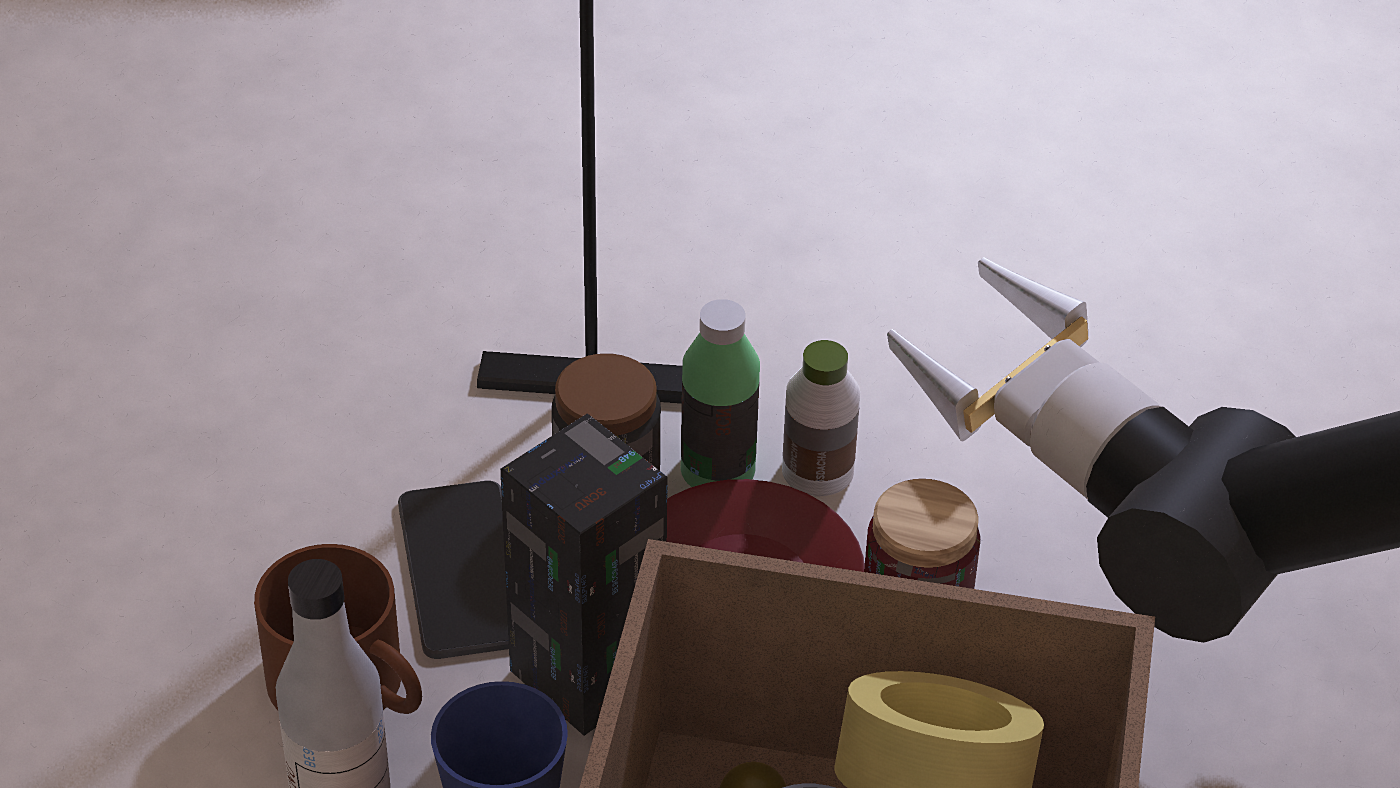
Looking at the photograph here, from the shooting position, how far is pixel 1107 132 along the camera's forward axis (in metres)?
2.207

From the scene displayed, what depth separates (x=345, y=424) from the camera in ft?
6.449

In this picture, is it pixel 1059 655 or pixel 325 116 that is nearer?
pixel 1059 655

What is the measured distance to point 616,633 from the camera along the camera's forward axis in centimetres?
173.2

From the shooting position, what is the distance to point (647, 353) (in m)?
2.021

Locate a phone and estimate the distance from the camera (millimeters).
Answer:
(457,567), 1862 millimeters

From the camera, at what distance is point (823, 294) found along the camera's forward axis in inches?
81.45

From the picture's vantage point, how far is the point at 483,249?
209.8 cm

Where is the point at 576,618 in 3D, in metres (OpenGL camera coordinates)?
(-0.075, -0.136, -1.698)

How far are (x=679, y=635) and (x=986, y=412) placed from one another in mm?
244

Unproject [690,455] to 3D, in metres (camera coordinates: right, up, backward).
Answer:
(-0.006, -0.042, -1.908)

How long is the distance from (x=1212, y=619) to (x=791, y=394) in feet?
1.154

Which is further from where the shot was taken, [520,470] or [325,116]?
[325,116]

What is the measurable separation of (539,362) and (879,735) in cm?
52.8

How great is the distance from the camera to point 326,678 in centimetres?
158.8

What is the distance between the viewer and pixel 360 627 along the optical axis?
1.828 meters

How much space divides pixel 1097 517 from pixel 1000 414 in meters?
0.187

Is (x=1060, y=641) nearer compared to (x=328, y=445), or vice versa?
(x=1060, y=641)
